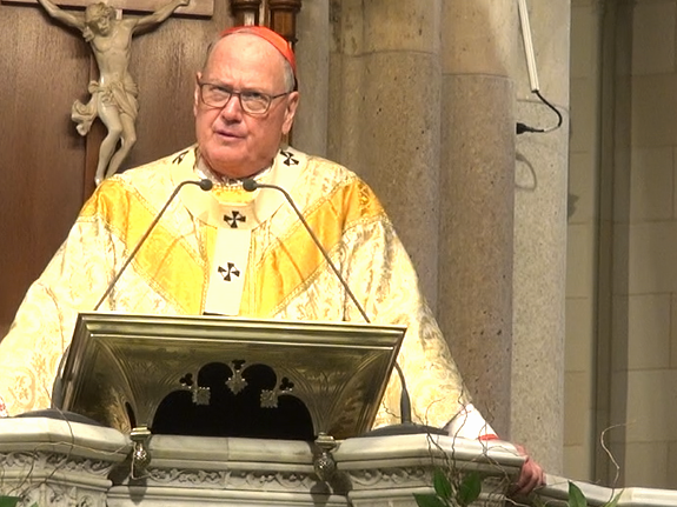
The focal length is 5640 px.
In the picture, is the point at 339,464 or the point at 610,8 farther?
the point at 610,8

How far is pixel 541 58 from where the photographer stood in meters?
19.0

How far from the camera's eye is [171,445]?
37.1ft

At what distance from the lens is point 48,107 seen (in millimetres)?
17315

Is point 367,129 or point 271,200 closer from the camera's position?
point 271,200

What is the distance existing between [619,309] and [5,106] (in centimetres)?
1400

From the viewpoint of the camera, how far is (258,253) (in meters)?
14.8

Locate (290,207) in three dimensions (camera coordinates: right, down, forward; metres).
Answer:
(-0.13, -0.12, 14.91)

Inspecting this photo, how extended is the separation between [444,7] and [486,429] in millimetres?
5763

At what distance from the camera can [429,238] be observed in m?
17.9

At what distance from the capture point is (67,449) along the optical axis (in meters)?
10.9

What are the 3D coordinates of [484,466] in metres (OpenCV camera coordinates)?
(0.29, 0.42, 11.07)

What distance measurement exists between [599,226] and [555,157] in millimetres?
12163

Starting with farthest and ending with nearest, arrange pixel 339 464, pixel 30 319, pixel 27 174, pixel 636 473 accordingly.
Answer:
pixel 636 473
pixel 27 174
pixel 30 319
pixel 339 464

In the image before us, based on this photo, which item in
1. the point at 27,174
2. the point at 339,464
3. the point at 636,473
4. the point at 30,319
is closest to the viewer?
the point at 339,464

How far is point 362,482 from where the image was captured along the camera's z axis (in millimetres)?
11151

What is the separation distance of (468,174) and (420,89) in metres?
0.32

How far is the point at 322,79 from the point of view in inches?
713

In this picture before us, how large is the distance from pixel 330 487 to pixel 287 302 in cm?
328

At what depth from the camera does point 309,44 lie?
59.2 ft

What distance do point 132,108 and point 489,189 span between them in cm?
140

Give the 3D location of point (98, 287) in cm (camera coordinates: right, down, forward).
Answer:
(-60, 8, 1396)

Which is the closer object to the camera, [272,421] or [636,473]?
[272,421]
